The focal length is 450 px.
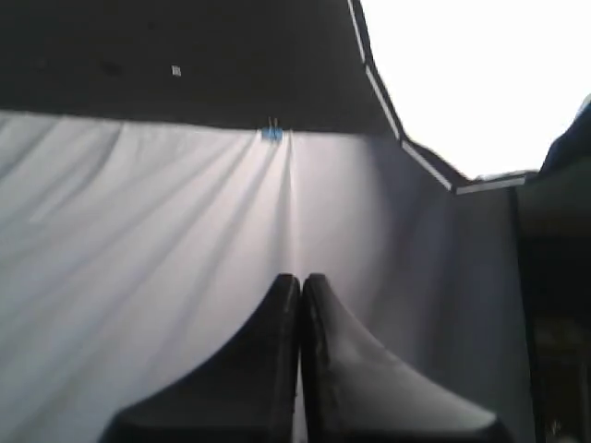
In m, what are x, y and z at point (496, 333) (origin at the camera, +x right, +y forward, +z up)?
(0.456, 1.040, -0.297)

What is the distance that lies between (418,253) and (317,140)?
1.171 feet

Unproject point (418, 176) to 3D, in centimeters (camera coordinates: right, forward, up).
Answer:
(29.7, 109.3, 6.2)

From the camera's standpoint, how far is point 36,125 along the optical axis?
3.320 feet

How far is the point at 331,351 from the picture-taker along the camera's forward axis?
0.257 ft

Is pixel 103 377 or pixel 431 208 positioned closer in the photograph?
pixel 103 377

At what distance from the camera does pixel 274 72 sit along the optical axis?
103.5 cm

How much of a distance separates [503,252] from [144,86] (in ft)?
3.000

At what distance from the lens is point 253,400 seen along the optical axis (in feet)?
0.198

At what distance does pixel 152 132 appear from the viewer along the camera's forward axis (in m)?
1.038

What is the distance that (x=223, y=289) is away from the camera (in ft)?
3.296

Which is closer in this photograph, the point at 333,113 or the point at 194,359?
the point at 194,359

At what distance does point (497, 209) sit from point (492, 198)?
2.7cm

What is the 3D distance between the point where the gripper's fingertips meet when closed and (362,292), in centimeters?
95.4

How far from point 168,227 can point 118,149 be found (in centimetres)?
20.9

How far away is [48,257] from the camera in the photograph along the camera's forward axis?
97.3cm

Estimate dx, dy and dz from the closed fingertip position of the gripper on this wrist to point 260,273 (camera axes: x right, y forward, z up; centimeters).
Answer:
(-7.7, 89.7, -12.6)

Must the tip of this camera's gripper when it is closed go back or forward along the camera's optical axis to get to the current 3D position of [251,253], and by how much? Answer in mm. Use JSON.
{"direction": "forward", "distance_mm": 897}

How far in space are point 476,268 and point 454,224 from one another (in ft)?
0.365

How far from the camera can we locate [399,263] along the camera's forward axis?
1.064 m

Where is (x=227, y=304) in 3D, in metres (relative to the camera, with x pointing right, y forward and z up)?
(-0.148, 1.003, -0.224)

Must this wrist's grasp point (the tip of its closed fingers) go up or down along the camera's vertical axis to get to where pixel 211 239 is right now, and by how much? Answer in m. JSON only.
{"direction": "down", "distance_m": 0.049}

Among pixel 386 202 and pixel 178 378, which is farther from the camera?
pixel 386 202

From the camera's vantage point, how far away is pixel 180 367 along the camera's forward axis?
979mm

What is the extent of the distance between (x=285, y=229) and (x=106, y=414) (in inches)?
21.15
